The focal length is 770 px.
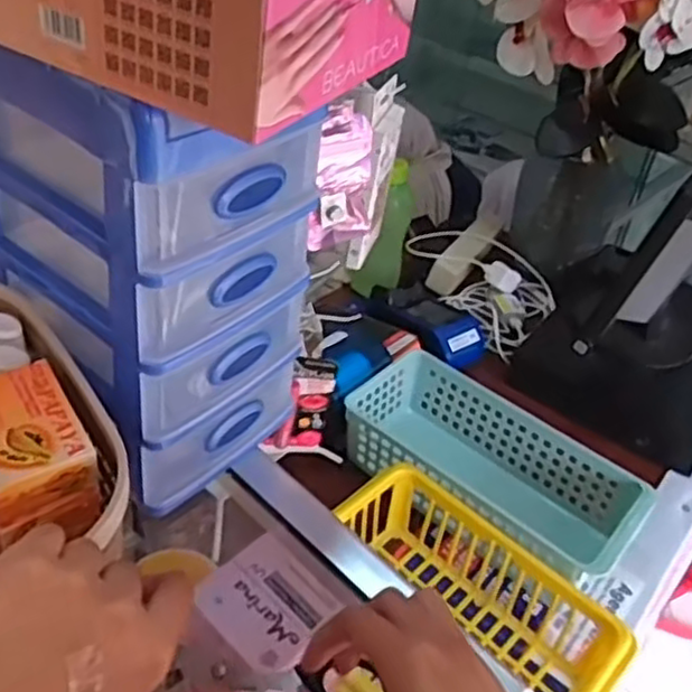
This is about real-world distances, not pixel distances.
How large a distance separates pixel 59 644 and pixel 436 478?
0.532 metres

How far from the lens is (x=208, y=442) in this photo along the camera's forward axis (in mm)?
488

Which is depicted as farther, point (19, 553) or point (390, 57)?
point (390, 57)

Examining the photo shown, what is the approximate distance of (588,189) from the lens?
3.474 feet

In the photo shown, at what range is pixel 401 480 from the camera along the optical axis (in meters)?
0.766

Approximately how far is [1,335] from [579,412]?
0.684 meters

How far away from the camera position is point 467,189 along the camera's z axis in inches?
78.00

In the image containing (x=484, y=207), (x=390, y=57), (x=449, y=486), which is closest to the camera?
(x=390, y=57)

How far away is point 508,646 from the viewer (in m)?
0.723

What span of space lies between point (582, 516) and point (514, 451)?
9.2 centimetres

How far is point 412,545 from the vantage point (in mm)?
781

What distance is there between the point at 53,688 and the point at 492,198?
138.3cm

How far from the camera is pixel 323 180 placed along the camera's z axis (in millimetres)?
536

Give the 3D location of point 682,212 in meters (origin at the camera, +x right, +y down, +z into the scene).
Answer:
(0.314, -0.125, 0.710)

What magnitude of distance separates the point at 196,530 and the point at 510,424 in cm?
34.3

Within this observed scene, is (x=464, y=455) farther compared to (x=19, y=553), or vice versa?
(x=464, y=455)

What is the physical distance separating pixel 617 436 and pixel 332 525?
1.730ft

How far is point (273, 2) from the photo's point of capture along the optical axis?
256 millimetres

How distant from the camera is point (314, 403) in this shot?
68.9 cm

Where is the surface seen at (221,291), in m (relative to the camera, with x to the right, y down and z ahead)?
(-0.067, -0.030, 0.413)

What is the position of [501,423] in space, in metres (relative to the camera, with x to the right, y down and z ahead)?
(0.167, 0.082, 0.846)

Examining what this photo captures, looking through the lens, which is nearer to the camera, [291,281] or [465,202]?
[291,281]

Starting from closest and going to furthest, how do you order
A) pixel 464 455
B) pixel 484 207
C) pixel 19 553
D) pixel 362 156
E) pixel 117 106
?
pixel 19 553, pixel 117 106, pixel 362 156, pixel 464 455, pixel 484 207
